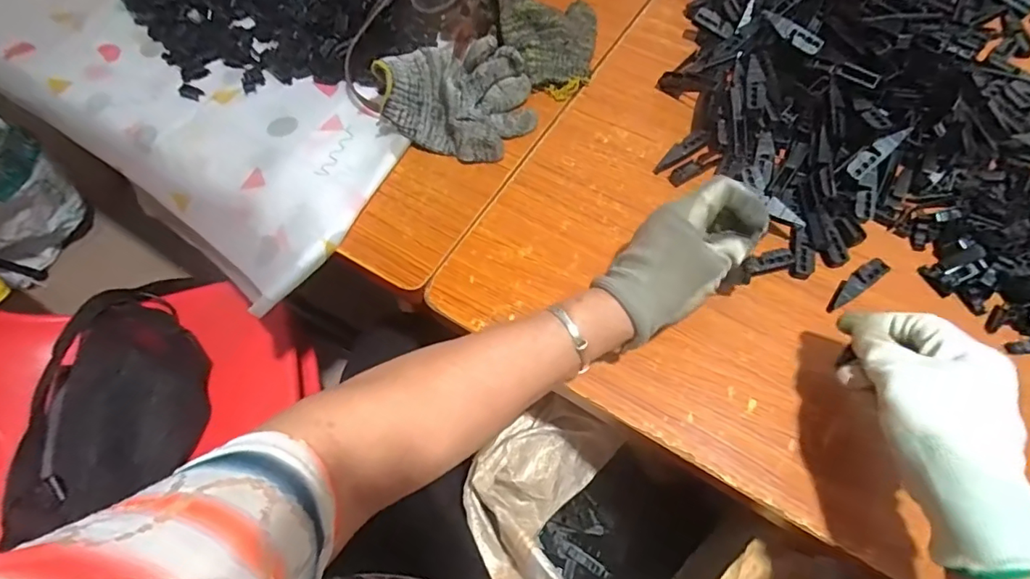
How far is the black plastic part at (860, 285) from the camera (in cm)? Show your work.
Edges: (831, 306), (884, 261)
True span: about 5.9 cm
Span in pixels = sqrt((884 - 831)^2 + (306 - 261)^2) = 70 px
Focal length: about 520 px
Depth = focal length * true span / span in pixels = 520 * 5.9 / 70 = 43.8 cm
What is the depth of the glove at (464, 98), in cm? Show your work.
Edges: (381, 114), (536, 114)
True span: about 15.3 cm
Span in pixels = 536 - 381 = 155 px
Depth = focal length * true span / span in pixels = 520 * 15.3 / 155 = 51.3 cm
